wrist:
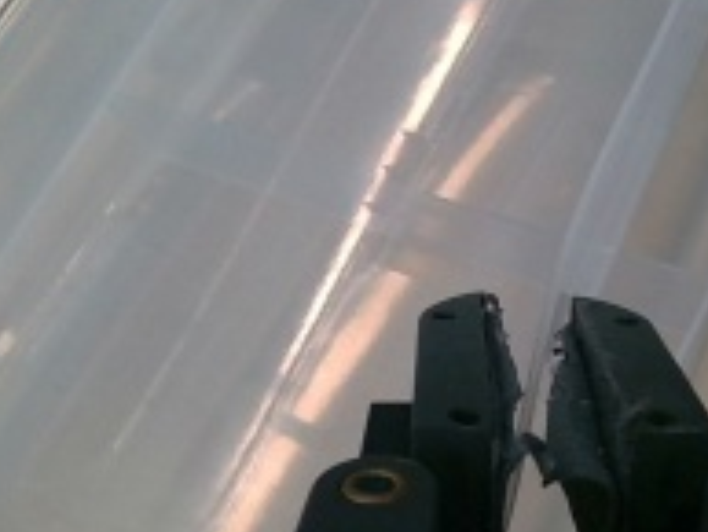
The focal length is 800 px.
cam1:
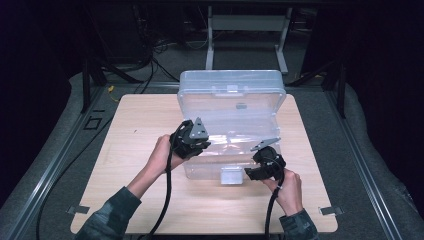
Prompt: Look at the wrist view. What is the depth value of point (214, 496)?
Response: 0.263 metres

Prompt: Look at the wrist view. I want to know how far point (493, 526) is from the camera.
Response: 0.079 metres

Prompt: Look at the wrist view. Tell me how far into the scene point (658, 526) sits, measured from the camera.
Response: 0.075 metres

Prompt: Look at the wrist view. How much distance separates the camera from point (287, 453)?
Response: 0.262 metres

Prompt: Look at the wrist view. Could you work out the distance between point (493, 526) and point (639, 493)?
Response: 0.015 metres

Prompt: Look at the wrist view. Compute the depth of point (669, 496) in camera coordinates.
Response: 0.074 metres

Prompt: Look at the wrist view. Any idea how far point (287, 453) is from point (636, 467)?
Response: 0.198 metres

